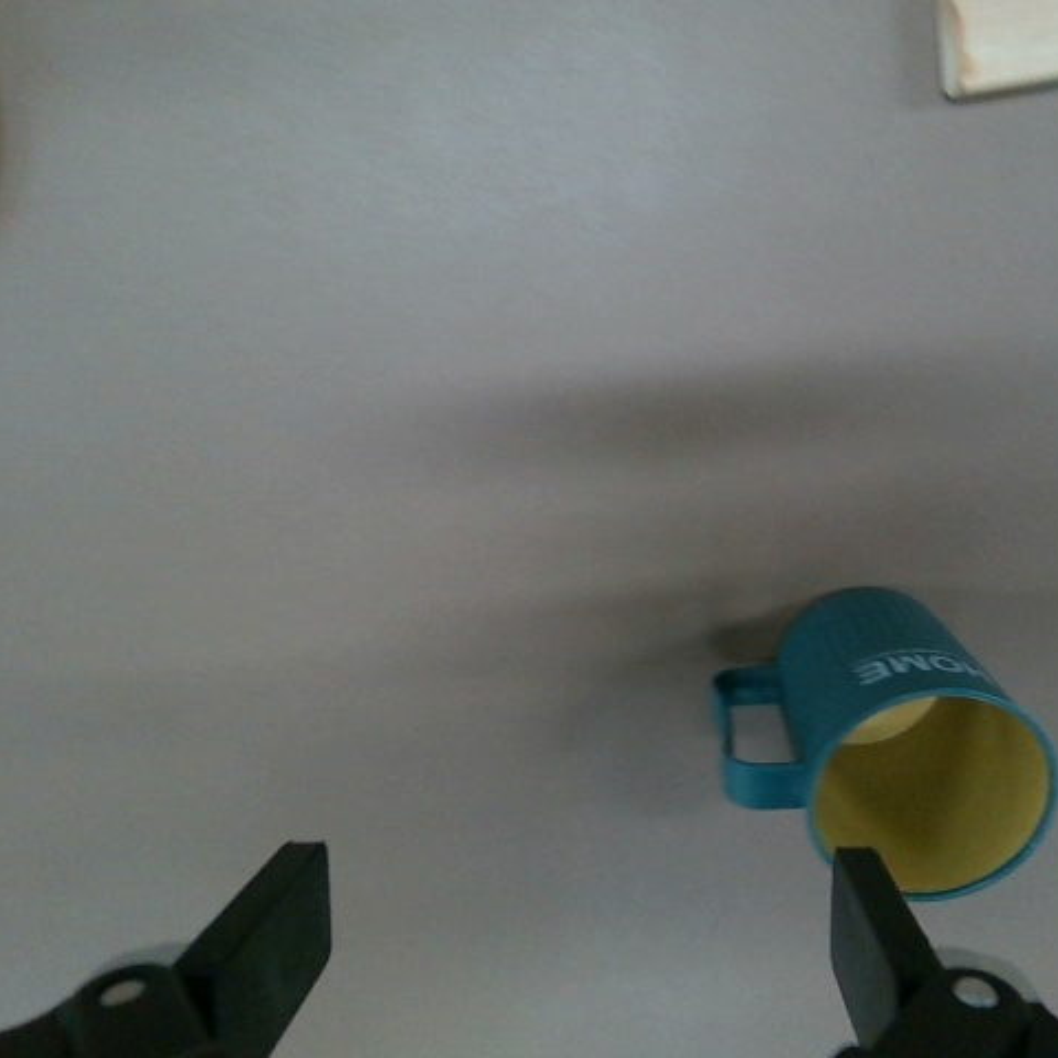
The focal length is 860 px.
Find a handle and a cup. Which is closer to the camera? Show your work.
Handle: pixel (754, 783), depth ≈ 29.0 cm
Cup: pixel (922, 765), depth ≈ 34.5 cm
Comparison: 29.0 < 34.5
Closer to the camera: handle
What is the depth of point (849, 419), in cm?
33.1
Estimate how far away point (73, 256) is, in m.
0.31
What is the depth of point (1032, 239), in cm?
31.0
